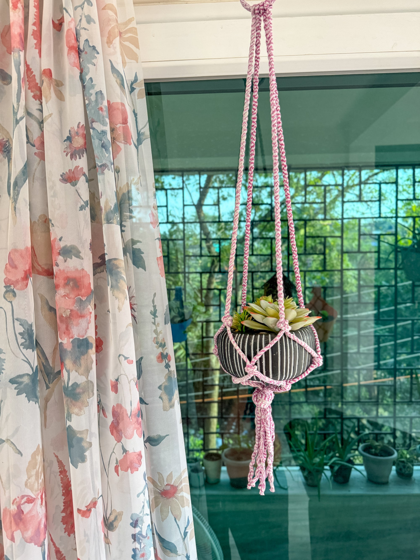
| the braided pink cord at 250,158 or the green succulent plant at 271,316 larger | the braided pink cord |
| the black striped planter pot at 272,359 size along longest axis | 119 mm |
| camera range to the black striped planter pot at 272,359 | 511 mm |
